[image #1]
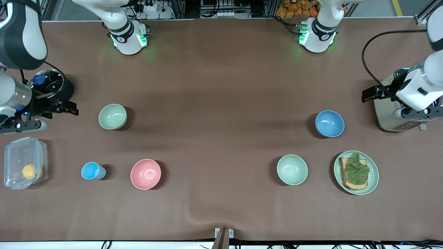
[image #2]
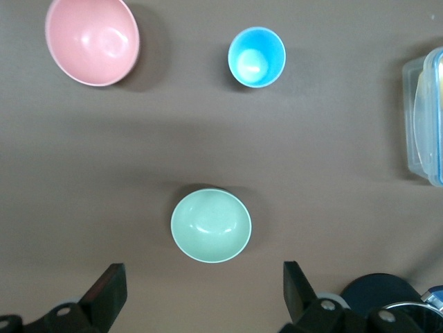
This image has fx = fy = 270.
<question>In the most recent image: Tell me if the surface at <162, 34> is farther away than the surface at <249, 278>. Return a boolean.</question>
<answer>false</answer>
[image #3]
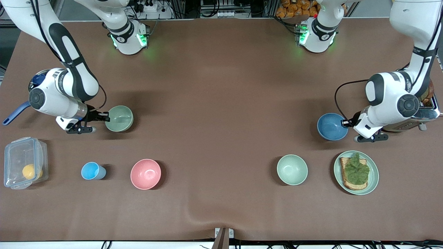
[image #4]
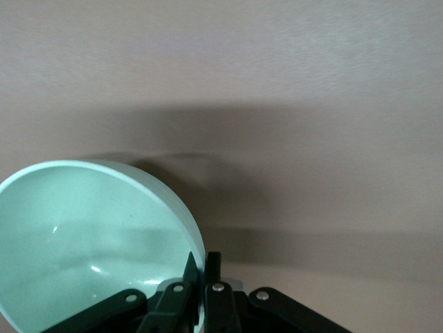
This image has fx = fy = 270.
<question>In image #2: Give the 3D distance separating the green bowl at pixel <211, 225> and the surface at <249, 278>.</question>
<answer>approximately 13.6 centimetres</answer>
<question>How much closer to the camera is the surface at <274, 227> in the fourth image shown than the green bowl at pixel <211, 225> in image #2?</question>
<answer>32.0 centimetres</answer>
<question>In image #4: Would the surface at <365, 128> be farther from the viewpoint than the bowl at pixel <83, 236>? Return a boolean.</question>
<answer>false</answer>
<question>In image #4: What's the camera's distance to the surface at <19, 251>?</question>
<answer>approximately 15.6 centimetres</answer>
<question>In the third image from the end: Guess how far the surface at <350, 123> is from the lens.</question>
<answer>approximately 45.4 centimetres</answer>
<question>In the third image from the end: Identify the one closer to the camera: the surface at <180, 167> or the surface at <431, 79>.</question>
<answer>the surface at <431, 79></answer>
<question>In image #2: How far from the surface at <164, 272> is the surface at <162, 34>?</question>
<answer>approximately 43.9 centimetres</answer>
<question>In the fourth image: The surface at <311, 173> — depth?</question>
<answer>approximately 16.7 centimetres</answer>
